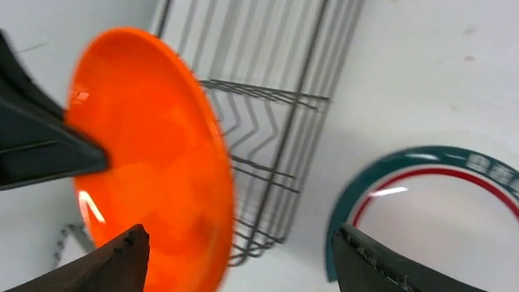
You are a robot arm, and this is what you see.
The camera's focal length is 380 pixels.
Input: Which direction, right or left, would you tug the orange plate at pixel [138, 100] to get it nearer the middle of the image?
Output: right
Input: Would the orange plate at pixel [138, 100] sit on the right once the photo is rotated through 180 degrees?
Output: yes
